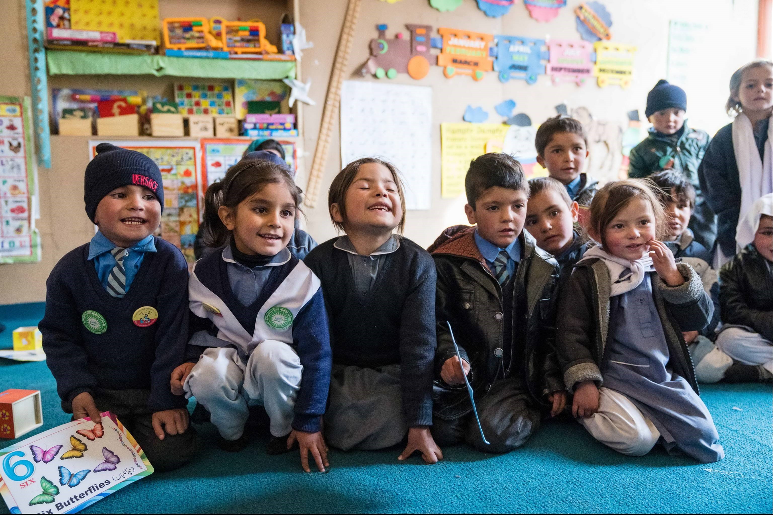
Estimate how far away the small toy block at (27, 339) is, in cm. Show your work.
Opposite edges: (12, 338), (42, 338)
Real size ≈ 12.6 cm
Apparent size = 42 − 12 = 30 px
Focal length ≈ 510 px
Depth = focal length × real size / apparent size = 510 × 12.6 / 30 = 214.2 cm
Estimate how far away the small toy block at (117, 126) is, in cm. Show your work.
Opposite edges: (96, 125), (138, 124)
Real size ≈ 20.6 cm
Apparent size = √((138 − 96)² + (125 − 124)²) = 42 px
Depth = focal length × real size / apparent size = 510 × 20.6 / 42 = 250.1 cm
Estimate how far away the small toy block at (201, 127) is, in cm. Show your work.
Opposite edges: (188, 126), (214, 126)
Real size ≈ 12.8 cm
Apparent size = 214 − 188 = 26 px
Depth = focal length × real size / apparent size = 510 × 12.8 / 26 = 251.1 cm
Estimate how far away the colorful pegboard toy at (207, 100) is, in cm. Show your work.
Opposite edges: (175, 100), (233, 98)
Real size ≈ 29.9 cm
Apparent size = √((233 − 175)² + (100 − 98)²) = 58 px
Depth = focal length × real size / apparent size = 510 × 29.9 / 58 = 262.9 cm
